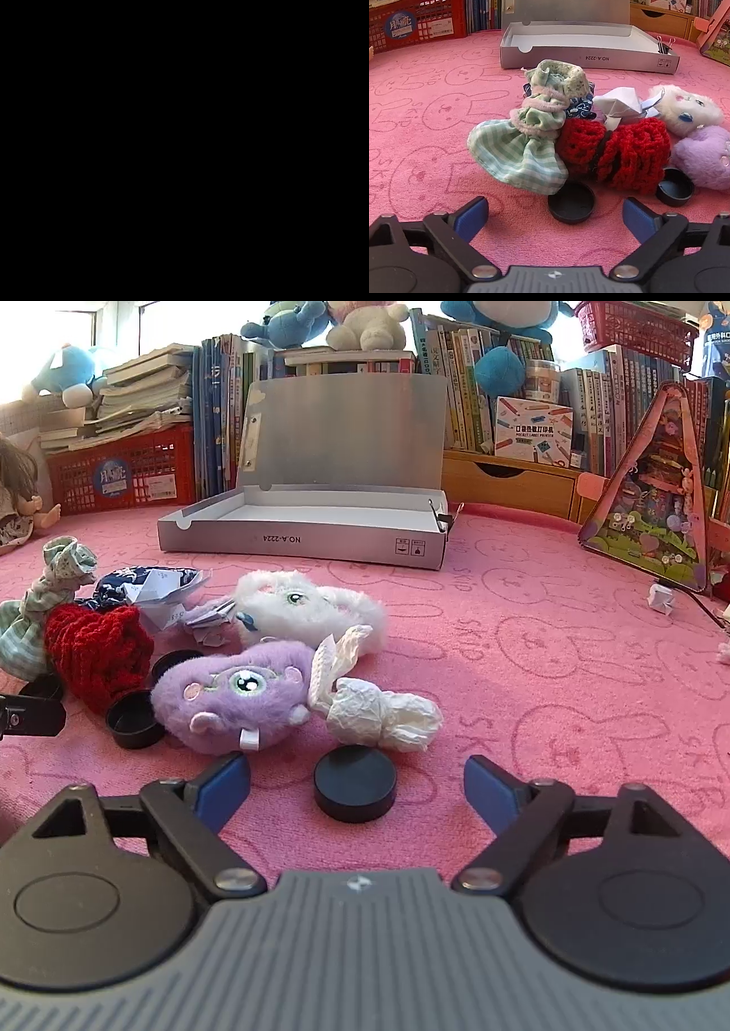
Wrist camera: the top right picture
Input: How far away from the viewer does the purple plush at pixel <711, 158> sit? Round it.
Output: Around 16 cm
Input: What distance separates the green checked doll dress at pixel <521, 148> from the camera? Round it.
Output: Around 16 cm
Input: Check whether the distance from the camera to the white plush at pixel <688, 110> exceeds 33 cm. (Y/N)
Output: N
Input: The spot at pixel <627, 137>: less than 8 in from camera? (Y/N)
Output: Y
